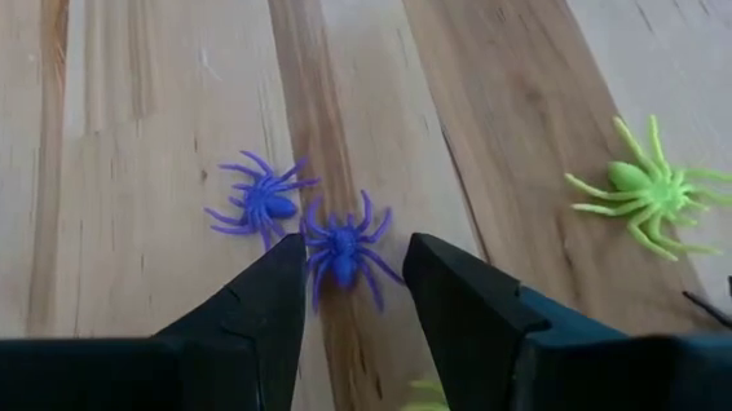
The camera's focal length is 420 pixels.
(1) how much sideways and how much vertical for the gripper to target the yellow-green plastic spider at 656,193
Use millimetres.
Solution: right by 70; up by 16
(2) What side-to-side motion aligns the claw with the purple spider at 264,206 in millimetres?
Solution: left by 29
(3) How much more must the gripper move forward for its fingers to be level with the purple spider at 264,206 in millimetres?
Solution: 15
